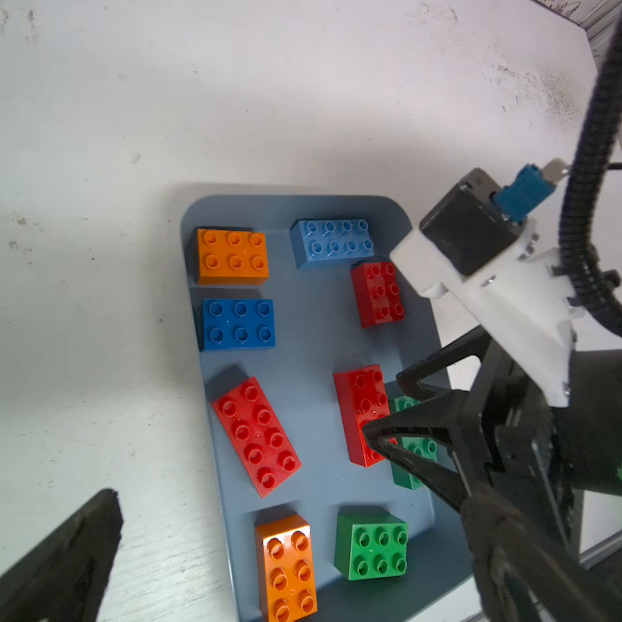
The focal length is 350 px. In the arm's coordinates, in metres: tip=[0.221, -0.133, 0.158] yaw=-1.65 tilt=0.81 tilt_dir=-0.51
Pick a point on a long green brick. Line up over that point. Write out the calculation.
Long green brick: pixel (372, 536)
Going straight down, the gripper lands at: (204, 444)
Gap right in the image: about 0.116 m
Gap up in the image: about -0.060 m
Image right, in the arm's axes = (cos(yaw), sin(yaw)) = (cos(-1.65), sin(-1.65)) = (-0.079, -0.997)
Image up, in the arm's axes = (-sin(yaw), cos(yaw)) = (0.997, -0.079)
Move = gap right * image right + gap up * image up = 0.116 * (-0.079, -0.997) + (-0.060) * (0.997, -0.079) = (-0.069, -0.111) m
Goal = tip + move = (0.221, -0.133) + (-0.069, -0.111) = (0.152, -0.244) m
Length of the move = sqrt((-0.069)^2 + (-0.111)^2) = 0.131 m
Lined up before the move (within 0.02 m)? 0.131 >= 0.02, so no
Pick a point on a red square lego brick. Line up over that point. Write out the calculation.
Red square lego brick: pixel (244, 411)
Going straight down, the gripper lands at: (204, 444)
Gap right in the image: about 0.023 m
Gap up in the image: about 0.020 m
Image right, in the arm's axes = (cos(yaw), sin(yaw)) = (cos(-1.65), sin(-1.65)) = (-0.079, -0.997)
Image up, in the arm's axes = (-sin(yaw), cos(yaw)) = (0.997, -0.079)
Move = gap right * image right + gap up * image up = 0.023 * (-0.079, -0.997) + 0.020 * (0.997, -0.079) = (0.018, -0.025) m
Goal = tip + move = (0.221, -0.133) + (0.018, -0.025) = (0.239, -0.158) m
Length of the move = sqrt(0.018^2 + (-0.025)^2) = 0.031 m
Lined up before the move (within 0.02 m)? 0.031 >= 0.02, so no
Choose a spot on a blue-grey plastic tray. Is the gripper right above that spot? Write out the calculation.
Blue-grey plastic tray: pixel (324, 342)
Going straight down, the gripper lands at: (204, 444)
Gap right in the image: about 0.090 m
Gap up in the image: about 0.068 m
Image right, in the arm's axes = (cos(yaw), sin(yaw)) = (cos(-1.65), sin(-1.65)) = (-0.079, -0.997)
Image up, in the arm's axes = (-sin(yaw), cos(yaw)) = (0.997, -0.079)
Move = gap right * image right + gap up * image up = 0.090 * (-0.079, -0.997) + 0.068 * (0.997, -0.079) = (0.061, -0.095) m
Goal = tip + move = (0.221, -0.133) + (0.061, -0.095) = (0.282, -0.228) m
Length of the move = sqrt(0.061^2 + (-0.095)^2) = 0.113 m
Lined up (within 0.02 m)? 0.113 >= 0.02, so no
